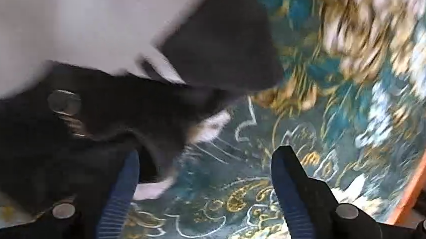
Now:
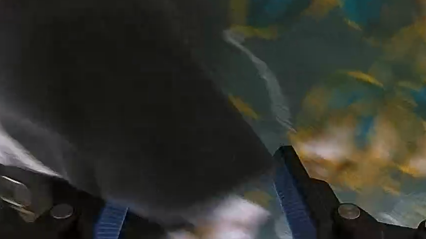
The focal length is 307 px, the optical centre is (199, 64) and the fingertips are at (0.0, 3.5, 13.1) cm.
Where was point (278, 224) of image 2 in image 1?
[238, 129]
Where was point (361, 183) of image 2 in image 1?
[277, 107]
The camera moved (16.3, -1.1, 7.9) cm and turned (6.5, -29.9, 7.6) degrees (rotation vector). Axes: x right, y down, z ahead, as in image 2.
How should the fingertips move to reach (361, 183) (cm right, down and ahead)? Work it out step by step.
Match in image 1: (277, 107)
Lens distortion: too large to triangulate
Depth by eye ≈ 18.6 cm
Right of the camera ≈ 11.6 cm
Down from the camera ≈ 8.6 cm
Offset = (right, down, depth) - fingertips = (11.6, 8.6, 18.6) - (0.0, 3.5, 13.1) = (11.6, 5.1, 5.5) cm
If I closed now, would that point be between the fingertips? no
